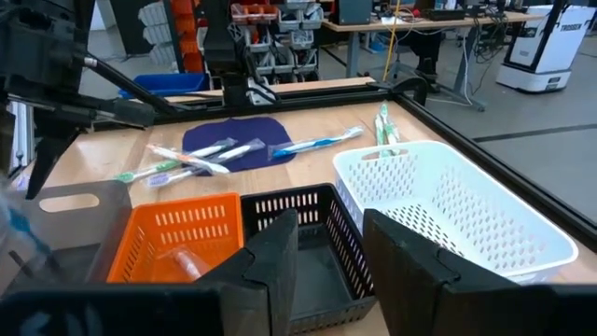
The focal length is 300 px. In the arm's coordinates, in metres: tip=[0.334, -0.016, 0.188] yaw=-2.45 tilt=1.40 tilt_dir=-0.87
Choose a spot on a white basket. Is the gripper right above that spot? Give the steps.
White basket: at (423, 186)
Where the gripper would land: below the image
Offset right in the image ~ 0.145 m
Offset up in the image ~ 0.243 m
Image right, in the arm's axes = (cos(yaw), sin(yaw)) = (cos(-2.45), sin(-2.45)) = (-0.770, -0.638)
Image up, in the arm's axes = (-sin(yaw), cos(yaw)) = (0.638, -0.770)
Move = offset right * image right + offset up * image up = 0.145 * (-0.770, -0.638) + 0.243 * (0.638, -0.770) = (0.043, -0.280) m
Goal = tip + move = (0.334, -0.016) + (0.043, -0.280) = (0.377, -0.296) m
Distance to move = sqrt(0.043**2 + (-0.280)**2) = 0.283 m
Lined up (within 0.02 m)? 0.283 >= 0.02, so no
